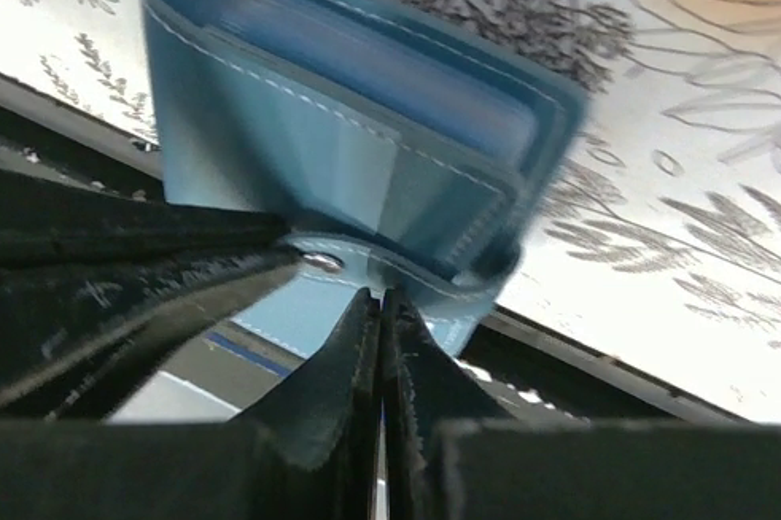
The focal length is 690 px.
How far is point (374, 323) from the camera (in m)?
0.12
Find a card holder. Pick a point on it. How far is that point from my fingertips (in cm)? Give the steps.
Where the fingertips would meet: at (383, 304), depth ≈ 14.9 cm
Card holder: at (349, 120), depth ≈ 10.4 cm
Ahead = object depth − fingertip depth = 10.4 − 14.9 = -4.5 cm
Right of the fingertips ≈ -0.5 cm
Down from the fingertips ≈ -3.3 cm
Distance = √(ahead² + right² + down²) = √((-4.5)² + (-0.5)² + (-3.3)²) = 5.6 cm
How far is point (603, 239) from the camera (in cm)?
13.7
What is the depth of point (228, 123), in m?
0.12
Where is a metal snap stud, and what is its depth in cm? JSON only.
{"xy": [326, 263], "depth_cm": 13.4}
